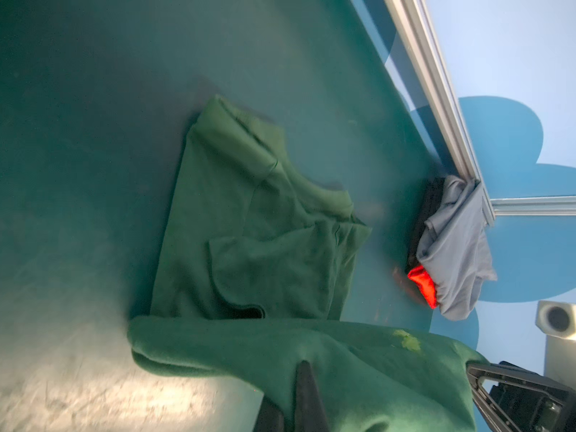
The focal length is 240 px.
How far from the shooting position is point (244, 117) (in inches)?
9.77

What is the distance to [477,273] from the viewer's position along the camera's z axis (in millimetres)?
607

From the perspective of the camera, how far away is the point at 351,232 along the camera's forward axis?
0.376 metres

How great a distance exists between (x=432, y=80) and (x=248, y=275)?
399 millimetres

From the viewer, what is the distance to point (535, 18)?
1.083 ft

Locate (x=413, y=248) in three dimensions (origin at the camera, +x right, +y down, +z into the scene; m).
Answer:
(0.279, 0.069, 0.539)

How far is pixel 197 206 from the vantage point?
22.4 cm

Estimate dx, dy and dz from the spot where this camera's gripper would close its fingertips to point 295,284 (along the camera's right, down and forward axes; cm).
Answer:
(1.1, 2.7, 20.7)

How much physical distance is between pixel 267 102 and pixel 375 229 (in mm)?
292

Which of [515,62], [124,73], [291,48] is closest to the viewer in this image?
[124,73]

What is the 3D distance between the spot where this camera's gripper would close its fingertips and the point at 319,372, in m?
0.021

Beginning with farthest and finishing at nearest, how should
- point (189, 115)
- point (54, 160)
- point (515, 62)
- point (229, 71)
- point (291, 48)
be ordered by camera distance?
point (515, 62) → point (291, 48) → point (229, 71) → point (189, 115) → point (54, 160)

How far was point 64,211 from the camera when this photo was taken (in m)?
0.164

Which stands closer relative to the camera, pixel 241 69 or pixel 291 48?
pixel 241 69

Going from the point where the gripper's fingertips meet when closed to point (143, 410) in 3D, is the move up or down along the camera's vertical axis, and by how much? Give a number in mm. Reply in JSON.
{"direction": "down", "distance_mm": 103}

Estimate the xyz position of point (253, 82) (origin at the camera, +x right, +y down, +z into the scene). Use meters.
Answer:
(-0.036, -0.131, 0.259)

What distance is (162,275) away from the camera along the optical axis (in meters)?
0.207

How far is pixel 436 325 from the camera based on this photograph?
719 mm

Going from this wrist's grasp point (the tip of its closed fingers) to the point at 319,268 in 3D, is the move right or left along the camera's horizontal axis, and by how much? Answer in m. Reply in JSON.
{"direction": "right", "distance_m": 0.044}

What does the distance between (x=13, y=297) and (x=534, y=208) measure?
0.983 m

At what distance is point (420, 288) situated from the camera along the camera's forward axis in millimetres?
583

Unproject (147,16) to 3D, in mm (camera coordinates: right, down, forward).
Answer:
(-110, -145, 192)

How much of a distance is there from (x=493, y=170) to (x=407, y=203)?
29.1cm

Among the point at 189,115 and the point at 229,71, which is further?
the point at 229,71

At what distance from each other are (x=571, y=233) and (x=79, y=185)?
964mm

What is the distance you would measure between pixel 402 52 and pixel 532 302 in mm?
665

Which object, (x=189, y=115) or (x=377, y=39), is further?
(x=377, y=39)
